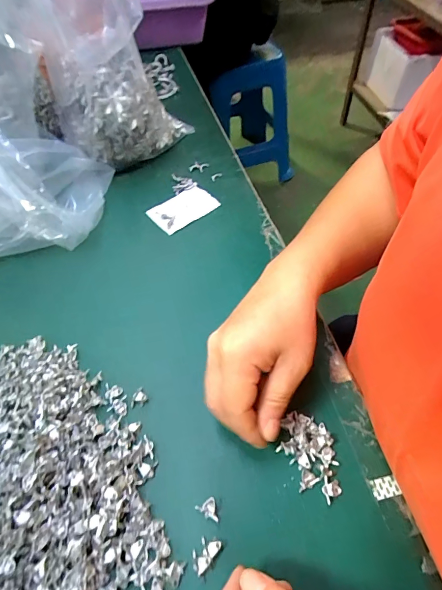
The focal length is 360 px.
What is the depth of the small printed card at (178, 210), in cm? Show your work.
Edge pixels: (156, 225), (209, 193)
Physical size ~ 7.7 cm
Apparent size = sqrt((209 - 156)**2 + (225 - 193)**2) = 62 px
Depth = focal length * physical size / apparent size = 360 * 7.7 / 62 = 44.7 cm
